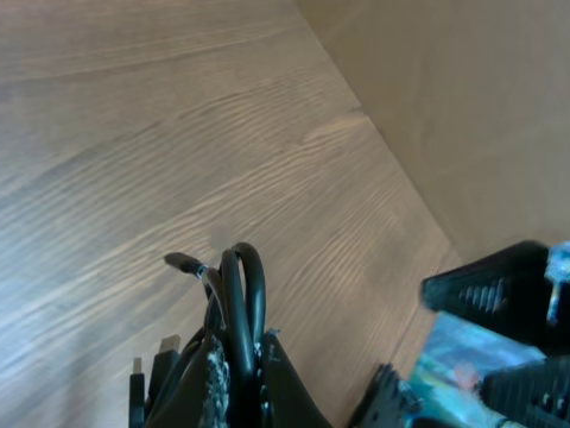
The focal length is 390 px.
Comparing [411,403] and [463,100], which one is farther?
[463,100]

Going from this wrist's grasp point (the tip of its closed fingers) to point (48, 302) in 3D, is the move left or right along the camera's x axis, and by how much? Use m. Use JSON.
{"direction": "left", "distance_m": 0.220}

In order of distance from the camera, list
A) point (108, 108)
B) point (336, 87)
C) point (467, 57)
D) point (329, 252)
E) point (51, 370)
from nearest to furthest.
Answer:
point (51, 370) < point (108, 108) < point (329, 252) < point (467, 57) < point (336, 87)

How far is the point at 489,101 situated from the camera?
74.9 cm

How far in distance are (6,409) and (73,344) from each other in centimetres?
7.2

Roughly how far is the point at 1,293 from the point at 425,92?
0.78 metres

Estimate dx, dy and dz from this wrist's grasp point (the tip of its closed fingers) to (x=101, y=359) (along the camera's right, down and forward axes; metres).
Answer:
(-0.173, 0.111, 0.273)

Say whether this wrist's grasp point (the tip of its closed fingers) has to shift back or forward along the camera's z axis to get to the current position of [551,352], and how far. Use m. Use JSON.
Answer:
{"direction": "forward", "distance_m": 0.150}

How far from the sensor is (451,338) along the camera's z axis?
1.06 m

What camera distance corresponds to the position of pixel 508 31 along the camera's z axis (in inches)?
26.99

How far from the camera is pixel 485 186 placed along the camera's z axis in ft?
2.71

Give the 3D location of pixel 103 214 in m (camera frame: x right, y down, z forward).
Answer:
(-0.205, 0.001, 0.419)

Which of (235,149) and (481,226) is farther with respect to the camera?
(481,226)

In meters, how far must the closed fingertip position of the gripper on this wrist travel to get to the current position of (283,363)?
0.02

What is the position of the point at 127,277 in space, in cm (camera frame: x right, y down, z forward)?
(-17.4, 7.0, 41.2)

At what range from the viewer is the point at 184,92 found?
1.839 ft

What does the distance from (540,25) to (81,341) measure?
0.81m

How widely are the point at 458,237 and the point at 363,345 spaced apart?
427 millimetres

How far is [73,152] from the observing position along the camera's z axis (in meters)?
0.42

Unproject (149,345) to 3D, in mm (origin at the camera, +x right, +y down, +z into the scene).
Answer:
(-146, 141, 402)

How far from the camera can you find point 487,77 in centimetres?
73.3

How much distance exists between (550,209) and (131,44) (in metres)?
0.81

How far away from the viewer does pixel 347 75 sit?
86.9 cm

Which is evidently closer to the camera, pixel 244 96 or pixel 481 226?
pixel 244 96

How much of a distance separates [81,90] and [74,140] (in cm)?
7.3

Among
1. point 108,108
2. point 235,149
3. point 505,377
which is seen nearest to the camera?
point 505,377

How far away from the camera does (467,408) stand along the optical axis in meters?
1.12
